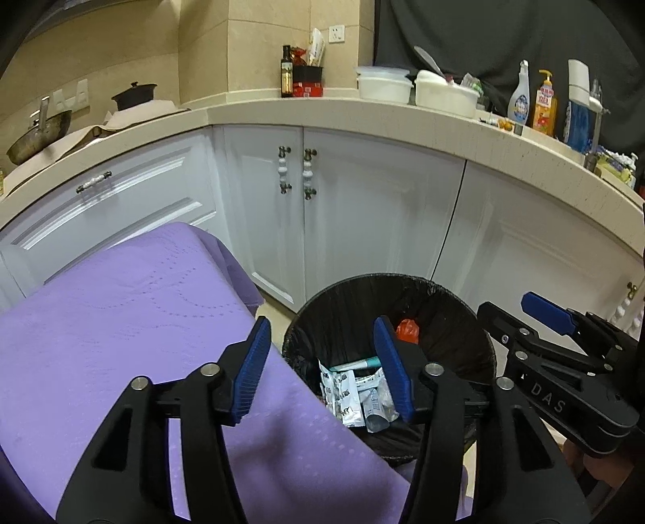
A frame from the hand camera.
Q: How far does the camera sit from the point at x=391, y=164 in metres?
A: Its depth is about 0.408 m.
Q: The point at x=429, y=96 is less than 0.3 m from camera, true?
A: nope
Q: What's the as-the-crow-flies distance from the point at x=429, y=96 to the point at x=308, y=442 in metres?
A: Approximately 0.665 m.
